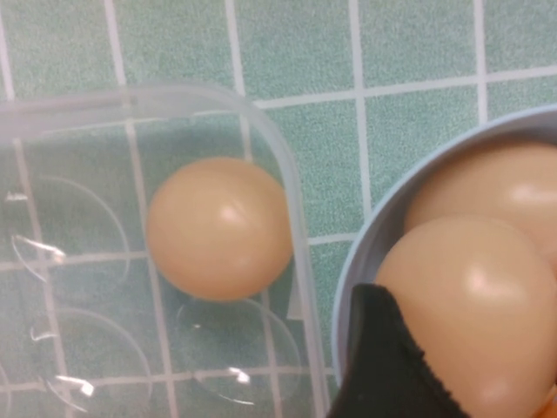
Please work out how wide the egg at (219, 241) is. (Unit: centimeters) 4.2 cm
